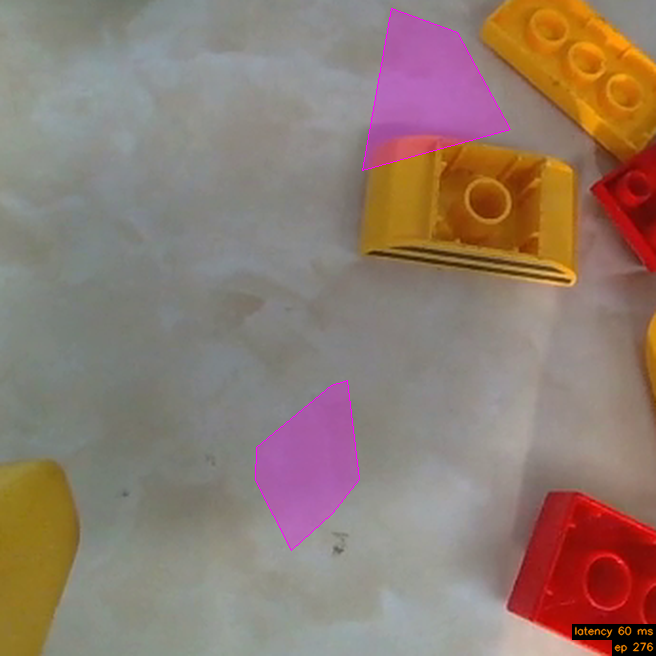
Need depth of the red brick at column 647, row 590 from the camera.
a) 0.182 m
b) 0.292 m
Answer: a) 0.182 m
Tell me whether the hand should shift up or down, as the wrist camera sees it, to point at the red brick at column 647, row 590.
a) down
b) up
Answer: a) down
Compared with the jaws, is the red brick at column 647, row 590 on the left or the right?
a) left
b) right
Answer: b) right
